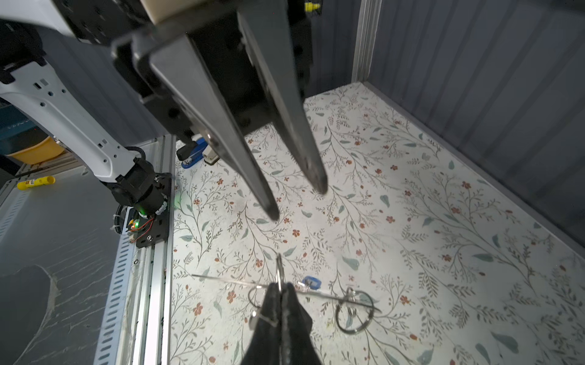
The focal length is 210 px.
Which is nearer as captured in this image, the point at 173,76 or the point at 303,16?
the point at 173,76

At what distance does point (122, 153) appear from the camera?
404mm

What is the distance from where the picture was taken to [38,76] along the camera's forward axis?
29.5cm

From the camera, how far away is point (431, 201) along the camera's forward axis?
44.4 centimetres

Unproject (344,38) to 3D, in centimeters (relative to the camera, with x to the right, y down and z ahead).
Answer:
(21.6, -45.1, 70.8)

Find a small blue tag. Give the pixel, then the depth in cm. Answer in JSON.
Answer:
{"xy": [311, 282], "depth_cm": 38.0}

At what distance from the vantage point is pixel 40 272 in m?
0.467

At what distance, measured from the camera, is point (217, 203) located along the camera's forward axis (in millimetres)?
522

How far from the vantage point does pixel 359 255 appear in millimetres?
397

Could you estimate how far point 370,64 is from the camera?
2.496ft

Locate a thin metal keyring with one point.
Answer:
(279, 268)

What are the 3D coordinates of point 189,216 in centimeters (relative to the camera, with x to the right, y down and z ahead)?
(-23.0, 9.1, 51.0)

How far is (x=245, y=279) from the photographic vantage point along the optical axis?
401 mm

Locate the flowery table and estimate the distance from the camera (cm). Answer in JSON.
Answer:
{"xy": [443, 221], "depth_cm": 41.3}

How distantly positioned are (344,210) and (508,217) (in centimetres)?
30.8

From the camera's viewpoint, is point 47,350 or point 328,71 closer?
point 47,350

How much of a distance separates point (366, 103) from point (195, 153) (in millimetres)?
578

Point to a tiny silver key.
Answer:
[253, 318]

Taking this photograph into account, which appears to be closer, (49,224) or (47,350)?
(47,350)

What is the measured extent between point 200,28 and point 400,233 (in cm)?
45.5

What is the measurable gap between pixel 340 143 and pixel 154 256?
539mm
